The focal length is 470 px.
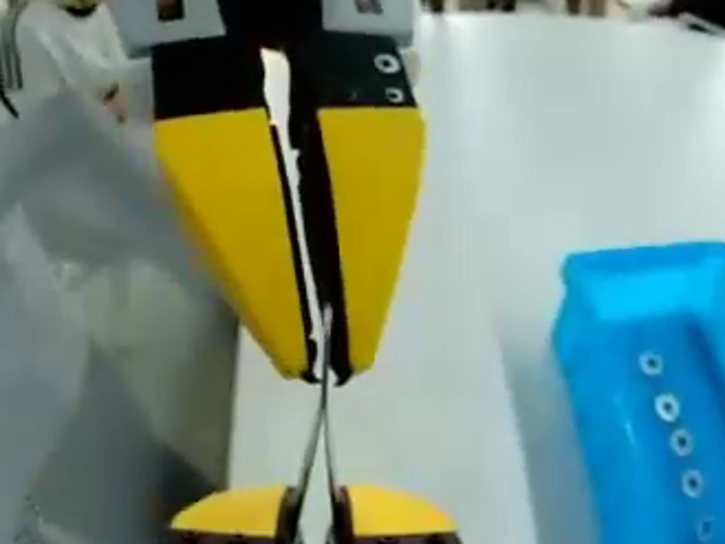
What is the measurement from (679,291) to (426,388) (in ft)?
0.534

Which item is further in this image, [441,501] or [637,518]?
[441,501]

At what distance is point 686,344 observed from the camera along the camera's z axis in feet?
0.749

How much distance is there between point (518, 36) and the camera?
59.0 cm

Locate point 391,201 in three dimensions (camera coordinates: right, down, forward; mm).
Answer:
(6, -13, 88)

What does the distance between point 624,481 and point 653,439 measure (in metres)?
0.058

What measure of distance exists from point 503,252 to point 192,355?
0.200 m

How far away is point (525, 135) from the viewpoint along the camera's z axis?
393 mm

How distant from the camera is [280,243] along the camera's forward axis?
0.257 ft

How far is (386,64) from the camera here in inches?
3.74

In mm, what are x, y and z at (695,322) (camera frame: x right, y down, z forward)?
(208, 33, 236)

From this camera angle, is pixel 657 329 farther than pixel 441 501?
Yes

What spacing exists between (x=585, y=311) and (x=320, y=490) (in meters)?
0.145

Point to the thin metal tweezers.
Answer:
(325, 393)

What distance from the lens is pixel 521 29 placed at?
2.013 feet

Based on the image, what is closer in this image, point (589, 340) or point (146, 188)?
point (589, 340)

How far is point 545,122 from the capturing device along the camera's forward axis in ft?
1.341

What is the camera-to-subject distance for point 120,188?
0.732 ft
